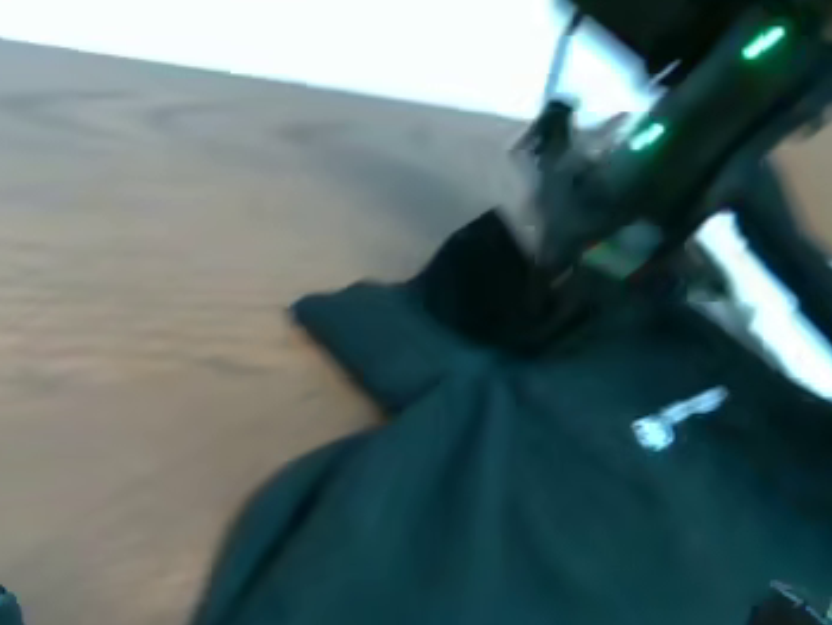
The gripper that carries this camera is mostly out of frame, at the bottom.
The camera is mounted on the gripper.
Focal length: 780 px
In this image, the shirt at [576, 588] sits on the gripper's right.
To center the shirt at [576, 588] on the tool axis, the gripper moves 8.4 centimeters right and 17.3 centimeters down.
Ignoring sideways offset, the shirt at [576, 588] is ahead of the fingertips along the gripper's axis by 19.0 centimeters.
